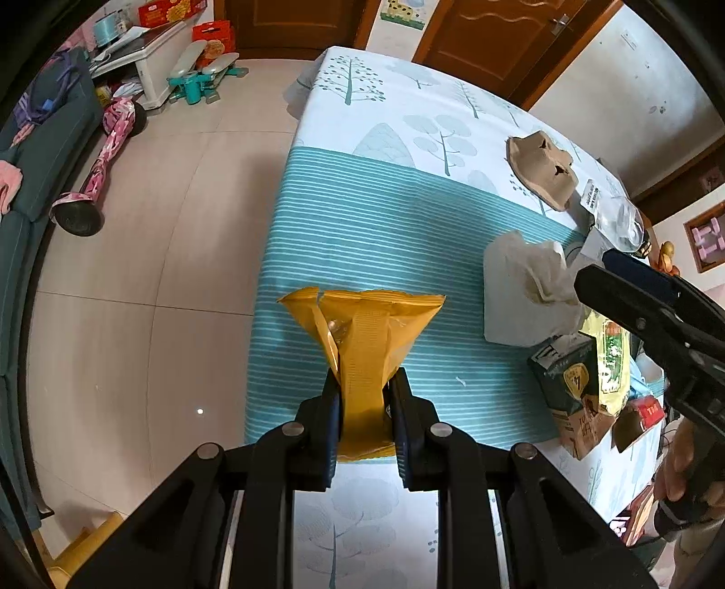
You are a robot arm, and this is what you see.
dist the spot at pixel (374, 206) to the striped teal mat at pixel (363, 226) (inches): 0.8
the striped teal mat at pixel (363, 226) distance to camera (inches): 7.5
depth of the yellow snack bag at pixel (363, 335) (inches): 4.1
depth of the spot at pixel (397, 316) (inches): 4.3
